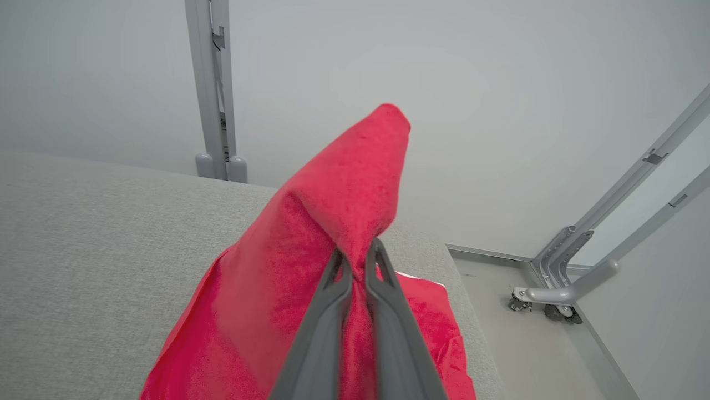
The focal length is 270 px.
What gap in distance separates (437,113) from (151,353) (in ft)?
2.00

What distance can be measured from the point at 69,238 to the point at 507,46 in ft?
2.34

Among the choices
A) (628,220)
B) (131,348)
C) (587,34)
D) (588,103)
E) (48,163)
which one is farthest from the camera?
(628,220)

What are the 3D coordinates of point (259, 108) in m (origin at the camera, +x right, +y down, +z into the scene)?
(-0.201, -0.237, 0.582)

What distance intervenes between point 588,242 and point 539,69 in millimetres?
585

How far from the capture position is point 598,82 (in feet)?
1.80

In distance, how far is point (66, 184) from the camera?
1.044 ft

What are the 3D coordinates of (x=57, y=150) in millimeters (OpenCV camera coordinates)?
(-686, -159, 604)

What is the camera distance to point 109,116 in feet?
1.87

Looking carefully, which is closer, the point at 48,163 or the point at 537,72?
the point at 48,163

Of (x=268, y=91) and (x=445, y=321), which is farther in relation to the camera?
(x=268, y=91)

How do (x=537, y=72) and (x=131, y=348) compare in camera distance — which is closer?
(x=131, y=348)

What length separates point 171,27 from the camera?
48.2 centimetres

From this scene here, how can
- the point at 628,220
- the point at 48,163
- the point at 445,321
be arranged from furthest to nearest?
the point at 628,220
the point at 48,163
the point at 445,321

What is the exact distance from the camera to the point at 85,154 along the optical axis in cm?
61.5

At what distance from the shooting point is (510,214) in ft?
2.51

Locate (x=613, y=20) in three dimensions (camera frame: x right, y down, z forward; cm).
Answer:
(48.1, -36.8, 48.0)

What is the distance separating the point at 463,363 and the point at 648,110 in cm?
75.0

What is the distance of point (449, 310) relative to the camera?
27.4 cm

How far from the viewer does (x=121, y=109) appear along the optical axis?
1.841 ft

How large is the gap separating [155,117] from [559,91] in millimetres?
855

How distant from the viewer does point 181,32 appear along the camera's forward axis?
48.8 centimetres
